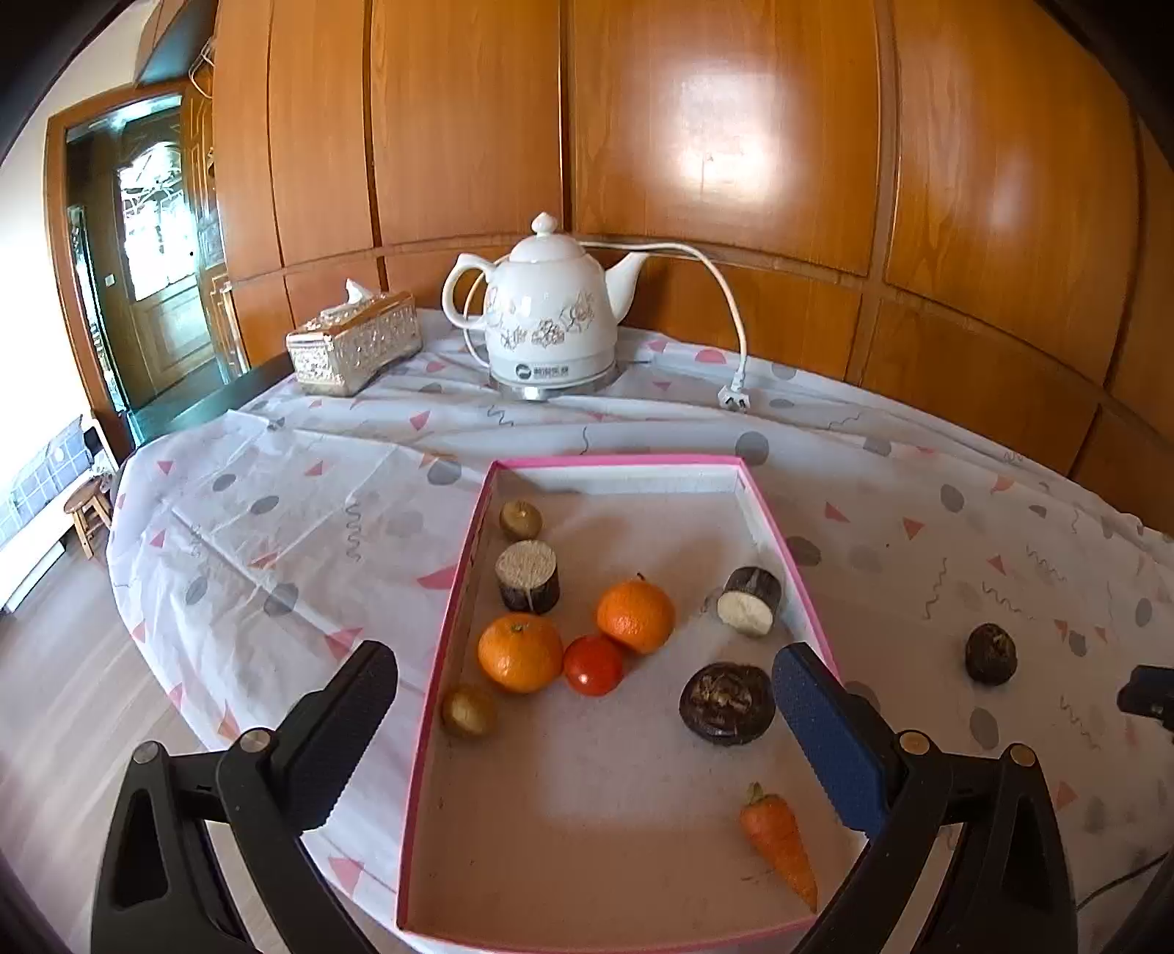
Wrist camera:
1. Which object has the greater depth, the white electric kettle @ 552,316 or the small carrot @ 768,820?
white electric kettle
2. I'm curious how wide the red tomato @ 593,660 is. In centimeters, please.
2.8
